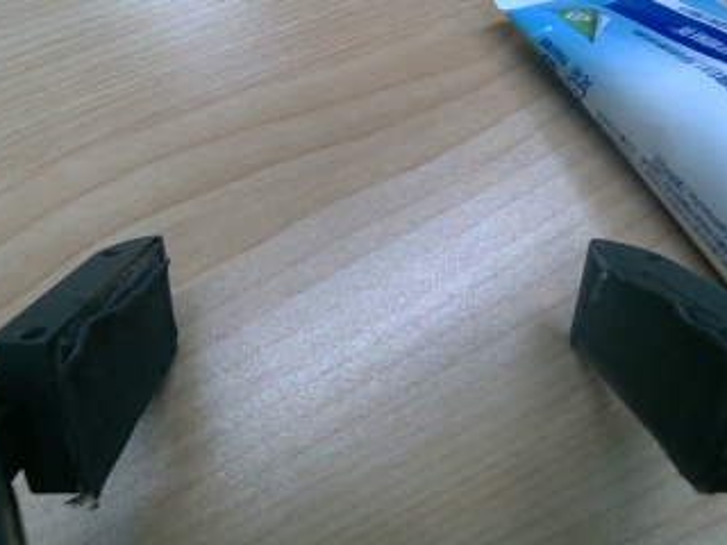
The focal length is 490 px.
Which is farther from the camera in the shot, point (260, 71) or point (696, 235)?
point (260, 71)

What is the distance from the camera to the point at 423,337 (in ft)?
0.34

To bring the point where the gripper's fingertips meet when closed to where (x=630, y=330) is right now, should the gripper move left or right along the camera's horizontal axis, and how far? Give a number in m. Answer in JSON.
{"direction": "right", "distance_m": 0.037}

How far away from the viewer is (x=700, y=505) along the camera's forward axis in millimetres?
94

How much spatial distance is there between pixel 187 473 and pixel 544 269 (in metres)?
0.09

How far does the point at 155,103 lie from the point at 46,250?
46 millimetres

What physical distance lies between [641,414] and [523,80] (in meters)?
0.09

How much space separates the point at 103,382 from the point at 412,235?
71 mm

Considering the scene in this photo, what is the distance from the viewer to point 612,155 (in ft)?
0.42

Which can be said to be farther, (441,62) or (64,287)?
(441,62)

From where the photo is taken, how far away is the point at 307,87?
0.427ft

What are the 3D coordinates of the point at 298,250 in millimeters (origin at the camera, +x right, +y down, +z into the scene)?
(-15, -5, 110)

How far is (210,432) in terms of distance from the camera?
0.307 feet

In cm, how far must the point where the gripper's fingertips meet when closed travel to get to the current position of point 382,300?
0.7

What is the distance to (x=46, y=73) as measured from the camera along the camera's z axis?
0.13 m

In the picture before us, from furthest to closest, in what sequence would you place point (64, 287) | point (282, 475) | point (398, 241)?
point (398, 241)
point (282, 475)
point (64, 287)

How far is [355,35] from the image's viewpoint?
13.9 cm

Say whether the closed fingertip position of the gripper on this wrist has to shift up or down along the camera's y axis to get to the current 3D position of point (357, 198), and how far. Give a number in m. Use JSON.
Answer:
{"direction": "up", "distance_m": 0.019}

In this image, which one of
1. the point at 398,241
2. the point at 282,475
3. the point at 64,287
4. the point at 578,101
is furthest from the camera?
the point at 578,101

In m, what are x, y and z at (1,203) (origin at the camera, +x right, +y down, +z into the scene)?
(-0.085, -0.016, 0.111)

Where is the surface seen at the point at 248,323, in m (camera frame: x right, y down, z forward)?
(-0.024, 0.011, 0.103)

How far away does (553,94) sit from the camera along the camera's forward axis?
13.4 cm

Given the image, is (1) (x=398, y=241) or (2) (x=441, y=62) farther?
(2) (x=441, y=62)

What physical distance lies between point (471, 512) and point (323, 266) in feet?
0.19

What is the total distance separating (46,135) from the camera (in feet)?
0.39

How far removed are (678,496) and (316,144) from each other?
10.6cm

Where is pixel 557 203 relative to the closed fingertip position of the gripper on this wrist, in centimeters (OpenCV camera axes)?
(4.1, -1.9, 0.8)
